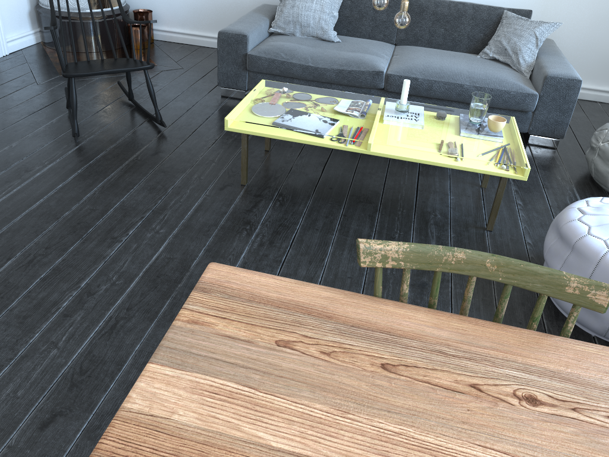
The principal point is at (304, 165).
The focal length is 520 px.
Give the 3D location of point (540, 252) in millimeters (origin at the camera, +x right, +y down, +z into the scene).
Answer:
(1083, 397, 2406)

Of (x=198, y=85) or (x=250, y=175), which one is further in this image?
(x=198, y=85)

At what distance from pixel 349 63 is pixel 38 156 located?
198 cm

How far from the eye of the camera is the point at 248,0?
15.1ft

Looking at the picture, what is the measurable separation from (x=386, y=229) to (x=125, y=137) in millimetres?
1664

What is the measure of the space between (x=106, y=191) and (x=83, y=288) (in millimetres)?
702

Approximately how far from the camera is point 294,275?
7.03 ft

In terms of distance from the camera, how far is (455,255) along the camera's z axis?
1.01 m

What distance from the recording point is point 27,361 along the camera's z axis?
5.53 ft

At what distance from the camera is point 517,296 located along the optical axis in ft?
7.00

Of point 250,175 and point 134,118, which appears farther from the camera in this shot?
point 134,118

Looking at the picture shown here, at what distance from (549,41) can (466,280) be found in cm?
252

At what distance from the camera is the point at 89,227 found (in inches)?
91.7

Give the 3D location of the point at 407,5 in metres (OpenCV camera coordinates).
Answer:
(0.46, -0.71, 2.33)

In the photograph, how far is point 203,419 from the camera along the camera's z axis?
30.3 inches

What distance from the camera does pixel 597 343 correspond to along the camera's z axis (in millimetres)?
1928

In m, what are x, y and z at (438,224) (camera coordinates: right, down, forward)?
(0.65, 0.28, 2.55)

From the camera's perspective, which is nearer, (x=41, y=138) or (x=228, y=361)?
(x=228, y=361)

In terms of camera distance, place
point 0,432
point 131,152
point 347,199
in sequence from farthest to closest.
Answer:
point 131,152 → point 347,199 → point 0,432

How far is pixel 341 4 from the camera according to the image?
4.03 metres

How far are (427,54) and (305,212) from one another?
1809 mm

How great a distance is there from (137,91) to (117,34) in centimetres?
110

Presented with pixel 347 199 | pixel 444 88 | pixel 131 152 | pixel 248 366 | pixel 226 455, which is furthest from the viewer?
pixel 444 88
